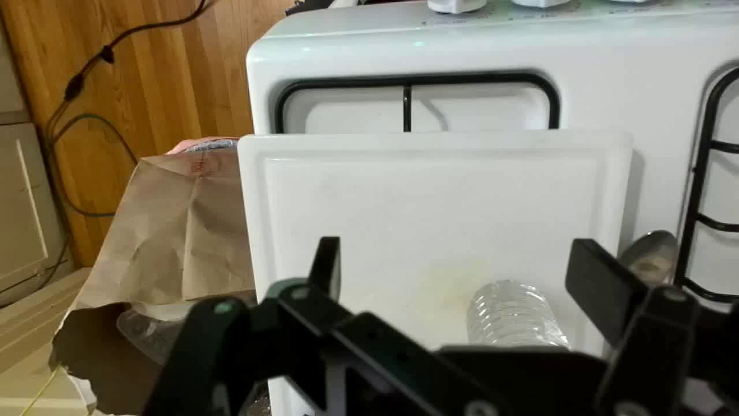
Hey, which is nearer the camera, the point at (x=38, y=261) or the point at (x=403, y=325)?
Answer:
It's the point at (x=403, y=325).
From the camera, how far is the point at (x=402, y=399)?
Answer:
I'd estimate 7.5 cm.
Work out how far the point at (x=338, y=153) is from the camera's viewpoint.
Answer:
32.0 cm.
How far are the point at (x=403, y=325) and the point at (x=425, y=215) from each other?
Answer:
Roughly 9.8 cm.
